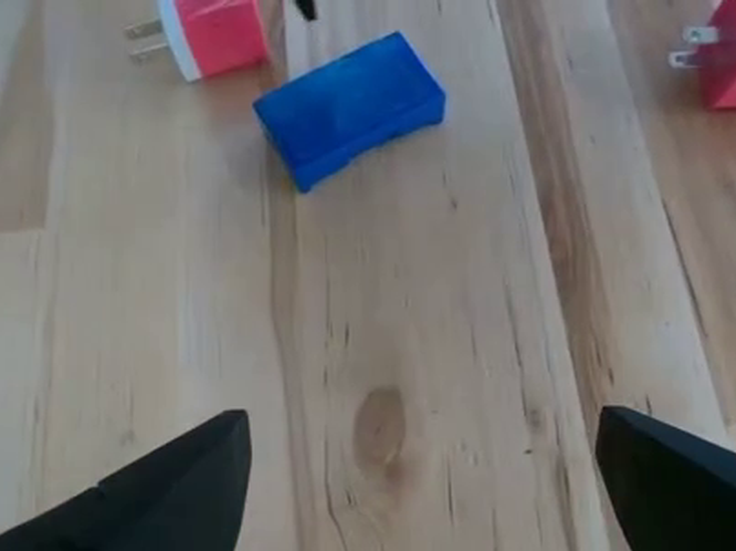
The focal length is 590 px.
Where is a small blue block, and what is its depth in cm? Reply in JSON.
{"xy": [371, 97], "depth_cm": 21.2}
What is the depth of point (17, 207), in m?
0.223
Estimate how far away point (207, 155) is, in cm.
22.7
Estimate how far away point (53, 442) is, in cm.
19.6
